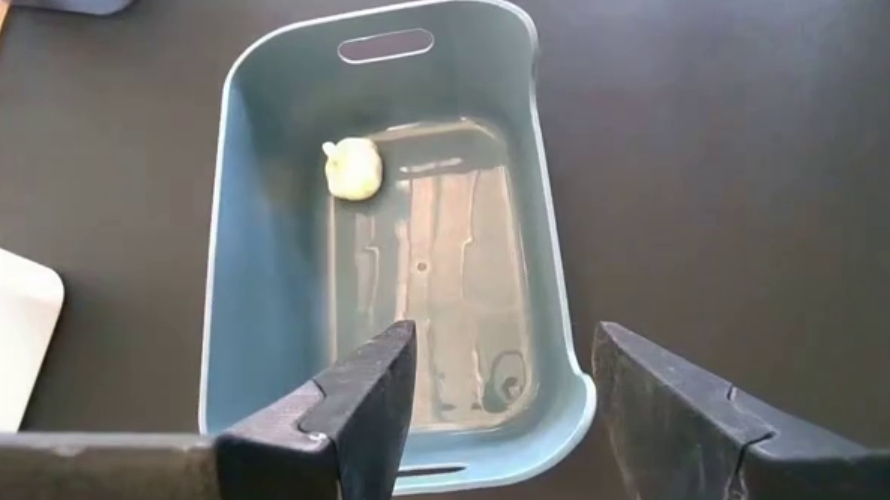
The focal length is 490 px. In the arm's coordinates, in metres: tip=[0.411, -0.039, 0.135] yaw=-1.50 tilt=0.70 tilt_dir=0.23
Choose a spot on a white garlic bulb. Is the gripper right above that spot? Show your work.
White garlic bulb: at (353, 167)
Where the gripper would land: (522, 394)
Offset right in the picture ≈ -0.086 m
Offset up in the picture ≈ 0.118 m
Picture right, in the arm's axes = (cos(yaw), sin(yaw)) = (cos(-1.50), sin(-1.50)) = (0.071, -0.997)
Picture up, in the arm's axes = (-sin(yaw), cos(yaw)) = (0.997, 0.071)
Move = offset right * picture right + offset up * picture up = -0.086 * (0.071, -0.997) + 0.118 * (0.997, 0.071) = (0.112, 0.094) m
New position = tip + move = (0.411, -0.039) + (0.112, 0.094) = (0.523, 0.055) m
Length of the move = sqrt(0.112^2 + 0.094^2) = 0.146 m
Lined up (within 0.02 m)? 0.146 >= 0.02, so no
